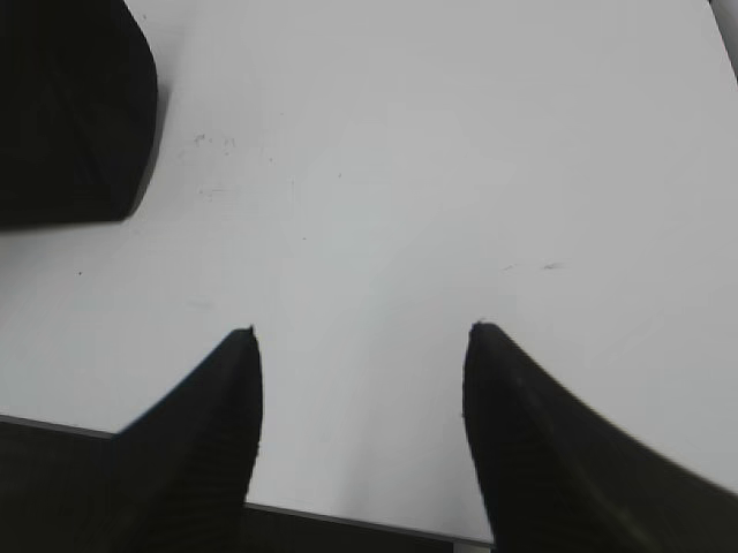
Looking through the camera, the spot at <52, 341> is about 37.3 cm away.
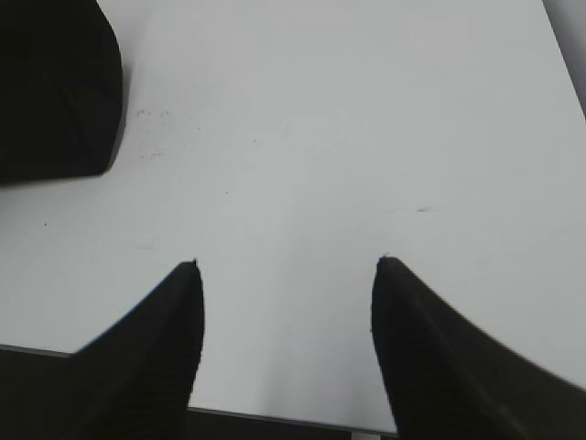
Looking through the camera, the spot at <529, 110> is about 45.9 cm away.
